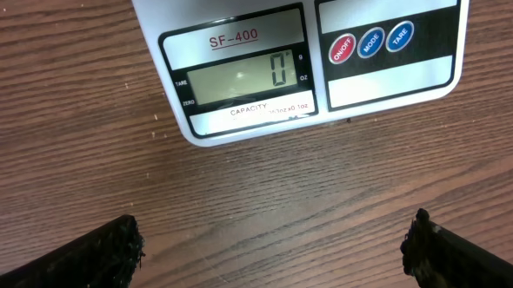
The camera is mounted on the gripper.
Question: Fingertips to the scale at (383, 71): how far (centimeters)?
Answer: 9.8

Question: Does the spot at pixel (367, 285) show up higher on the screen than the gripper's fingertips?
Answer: no

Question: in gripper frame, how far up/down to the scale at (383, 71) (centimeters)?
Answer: 3.7 up

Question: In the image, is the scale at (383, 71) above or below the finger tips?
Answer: above

